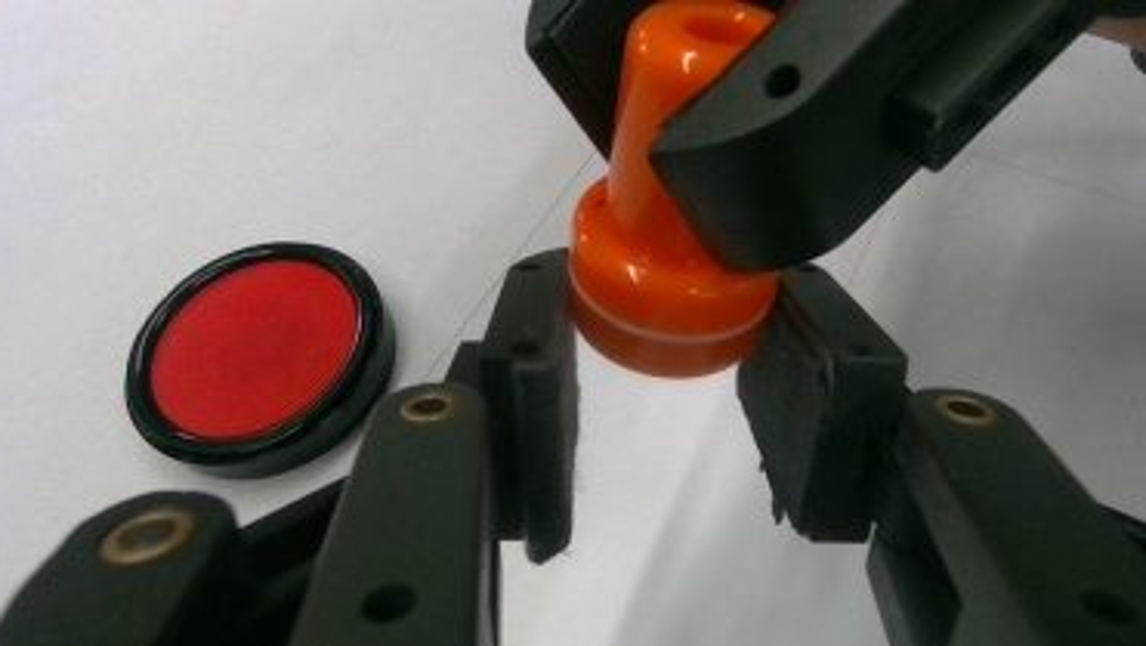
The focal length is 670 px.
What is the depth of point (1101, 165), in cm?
20.5
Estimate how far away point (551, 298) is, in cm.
9.2
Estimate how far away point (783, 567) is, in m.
0.15
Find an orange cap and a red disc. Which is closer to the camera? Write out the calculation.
Orange cap: at (671, 310), depth ~ 7.8 cm
Red disc: at (257, 338), depth ~ 17.8 cm
Depths: 7.8 < 17.8
Answer: orange cap
